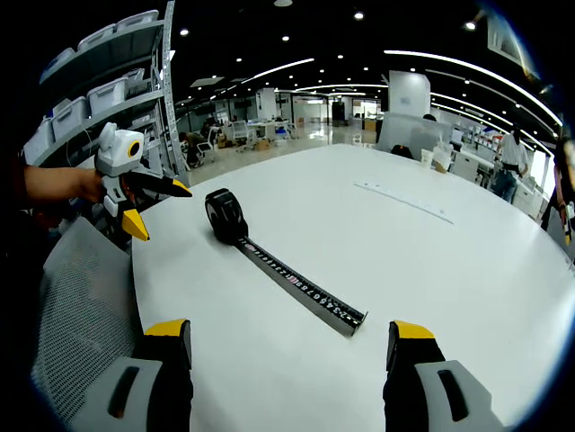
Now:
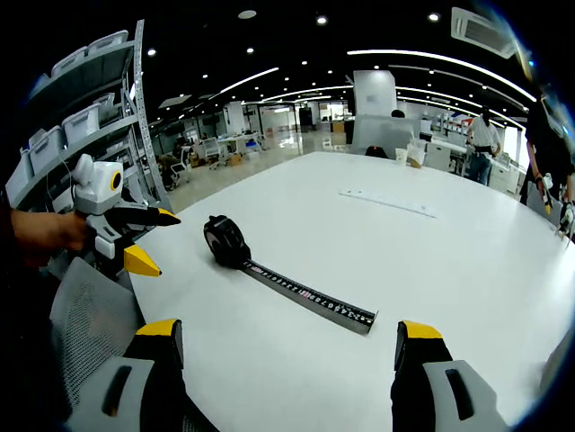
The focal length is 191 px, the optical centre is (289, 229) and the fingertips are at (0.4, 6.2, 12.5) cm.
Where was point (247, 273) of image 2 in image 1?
[241, 250]
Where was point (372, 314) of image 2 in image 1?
[360, 315]
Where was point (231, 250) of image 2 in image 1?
[227, 224]
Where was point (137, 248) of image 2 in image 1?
[134, 212]
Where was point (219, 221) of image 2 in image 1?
[220, 194]
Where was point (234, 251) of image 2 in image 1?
[230, 225]
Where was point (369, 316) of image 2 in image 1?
[356, 316]
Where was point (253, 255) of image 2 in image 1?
[252, 233]
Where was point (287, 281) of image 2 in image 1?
[278, 263]
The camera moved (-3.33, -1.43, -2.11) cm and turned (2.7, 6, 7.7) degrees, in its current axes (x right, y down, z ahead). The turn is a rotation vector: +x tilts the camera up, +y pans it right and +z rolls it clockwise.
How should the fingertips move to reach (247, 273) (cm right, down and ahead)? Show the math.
Same point in image 1: (241, 250)
Lens distortion: small
Corrected for the turn = (241, 250) rotated by (-2.7, -6, -7.7) degrees = (223, 268)
Shift in x = 223 − 247 = -24 px
Pixels from centre = 223 − 289 = -66 px
Depth = (focal length × move right − pixels from centre × move ahead) / shift = (191 × (-3.33) − (-66) × (-2.11)) / (-24) = (-636.03 − 139.26) / (-24) = -775.29 / (-24) = 32.3 cm
Right of the camera ≈ -7.4 cm
Down from the camera ≈ 7.6 cm
Offset = (right, down, depth) − fingertips = (-7.4, 7.6, 32.3) − (0.4, 6.2, 12.5) = (-7.8, 1.4, 19.8) cm
Would the fingertips close on that exact spot? no
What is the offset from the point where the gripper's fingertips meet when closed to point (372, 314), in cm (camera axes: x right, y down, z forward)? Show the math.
Same point in image 1: (360, 315)
Lens distortion: too large to triangulate
Depth by eye ≈ 20.9 cm
Right of the camera ≈ 10.5 cm
Down from the camera ≈ 10.7 cm
Offset = (right, down, depth) − fingertips = (10.5, 10.7, 20.9) − (0.4, 6.2, 12.5) = (10.1, 4.5, 8.4) cm
Would the fingertips close on that exact spot? no
